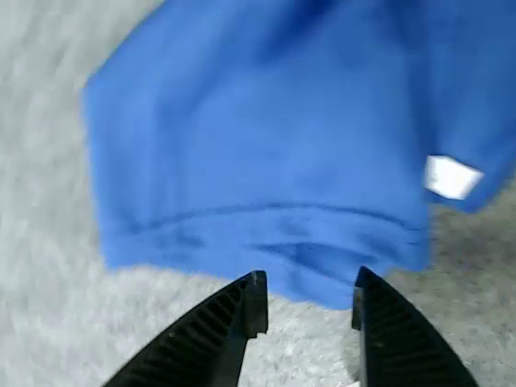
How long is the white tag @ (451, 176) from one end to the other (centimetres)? 2.5 centimetres
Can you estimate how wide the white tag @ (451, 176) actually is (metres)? 0.017 metres
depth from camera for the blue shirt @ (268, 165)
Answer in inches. 7.8 inches
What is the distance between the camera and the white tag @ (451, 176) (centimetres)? 19.7 centimetres
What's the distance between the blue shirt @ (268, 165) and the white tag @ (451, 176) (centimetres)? 8.6 centimetres
